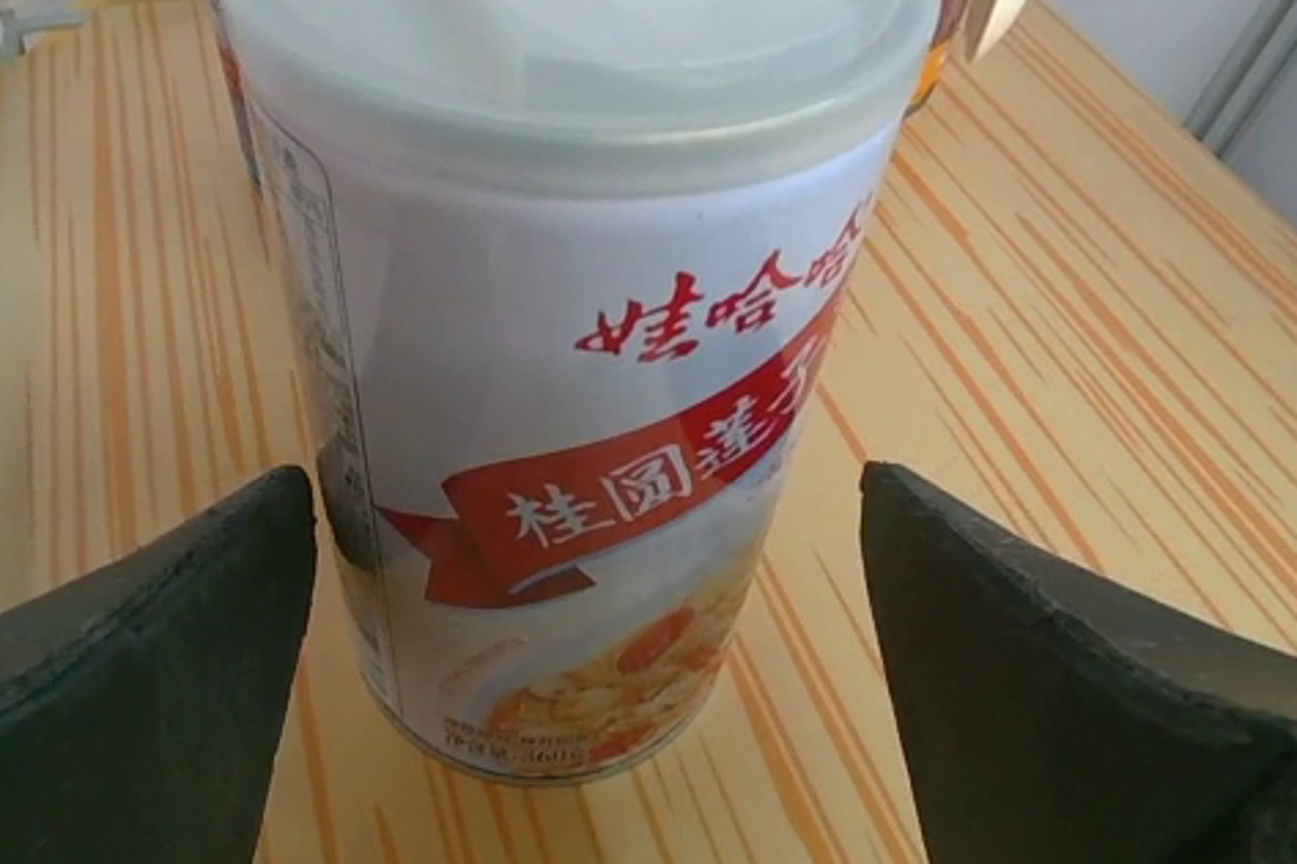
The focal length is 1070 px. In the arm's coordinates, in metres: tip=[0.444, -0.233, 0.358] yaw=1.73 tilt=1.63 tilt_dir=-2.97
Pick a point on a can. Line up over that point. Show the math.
Can: pixel (577, 127)
Spot straight below the gripper: (584, 494)
Gap right in the picture ≈ -0.010 m
Gap up in the picture ≈ -0.023 m (measured in the arm's xy plane; from this camera angle, the point appears above the landing spot)
Picture right, in the arm's axes = (cos(yaw), sin(yaw)) = (cos(1.73), sin(1.73)) = (-0.159, 0.987)
Picture up, in the arm's axes = (-sin(yaw), cos(yaw)) = (-0.987, -0.159)
Move = gap right × picture right + gap up × picture up = -0.010 × (-0.159, 0.987) + (-0.023) × (-0.987, -0.159) = (0.024, -0.006) m
Goal = tip + move = (0.444, -0.233) + (0.024, -0.006) = (0.468, -0.239) m
Distance to move = √(0.024² + (-0.006)²) = 0.025 m
Already lined up (within 0.02 m)? 0.025 ≥ 0.02, so no
